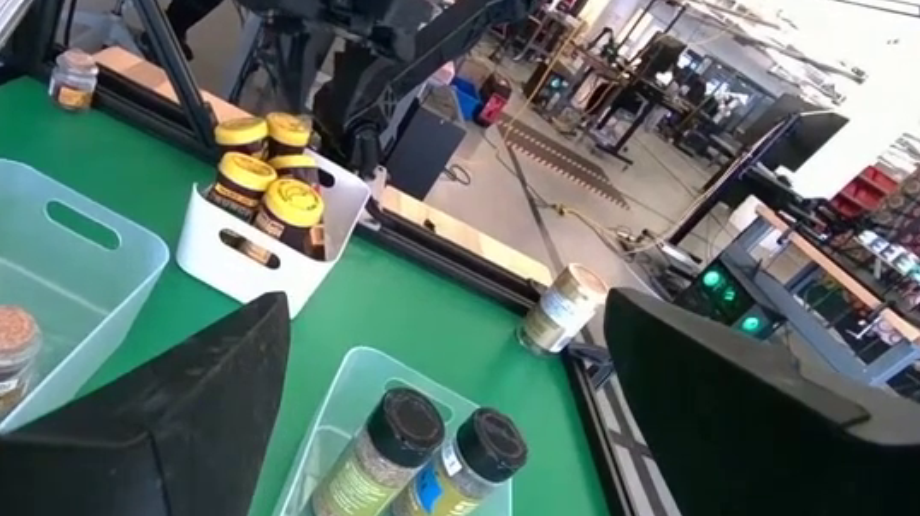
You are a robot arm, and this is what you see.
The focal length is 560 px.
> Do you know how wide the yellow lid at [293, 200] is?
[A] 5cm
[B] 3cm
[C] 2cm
[A]
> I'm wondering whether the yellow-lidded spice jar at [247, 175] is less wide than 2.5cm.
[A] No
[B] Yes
[A]
